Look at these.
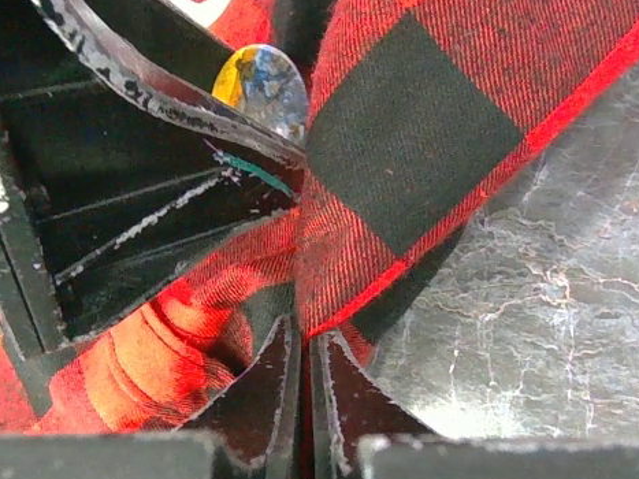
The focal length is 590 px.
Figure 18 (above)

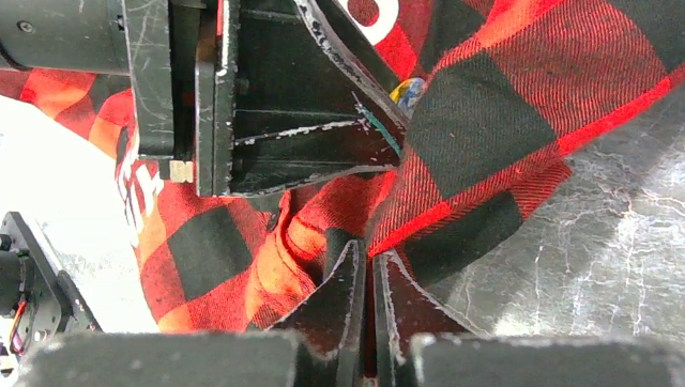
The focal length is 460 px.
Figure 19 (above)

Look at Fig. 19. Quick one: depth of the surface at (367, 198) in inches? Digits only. 7.3
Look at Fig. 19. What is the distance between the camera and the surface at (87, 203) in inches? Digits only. 17.5
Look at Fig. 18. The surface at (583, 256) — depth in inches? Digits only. 6.4
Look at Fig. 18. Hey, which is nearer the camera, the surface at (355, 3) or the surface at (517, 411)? surface at (355, 3)
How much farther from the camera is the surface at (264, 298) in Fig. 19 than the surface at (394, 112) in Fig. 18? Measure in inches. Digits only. 2.6
